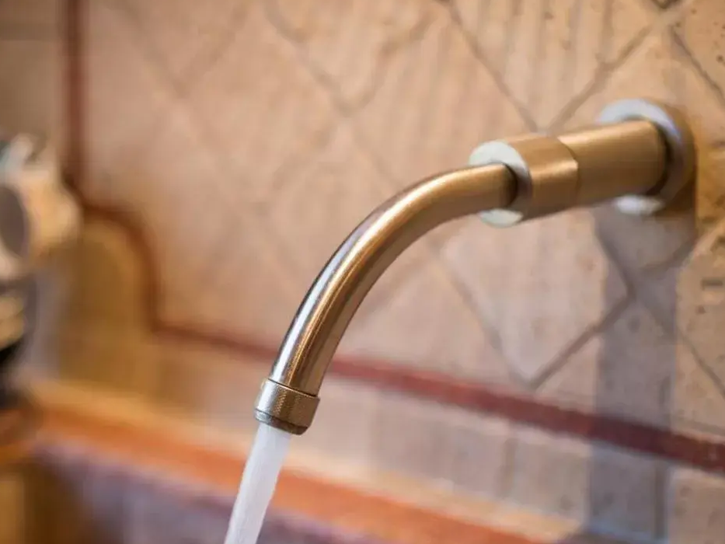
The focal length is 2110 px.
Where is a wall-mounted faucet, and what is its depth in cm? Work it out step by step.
Pixel: (500, 198)
Edges: (255, 406), (671, 110)
Apparent span = √((671 − 255)² + (406 − 110)²) = 511 px
True span ≈ 24.0 cm
Depth = focal length × true span ÷ apparent span = 2110 × 24.0 ÷ 511 = 99.1 cm
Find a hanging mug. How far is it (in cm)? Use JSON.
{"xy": [22, 221], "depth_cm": 130.2}
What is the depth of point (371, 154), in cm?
120.8
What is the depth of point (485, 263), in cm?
116.4
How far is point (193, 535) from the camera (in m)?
1.236
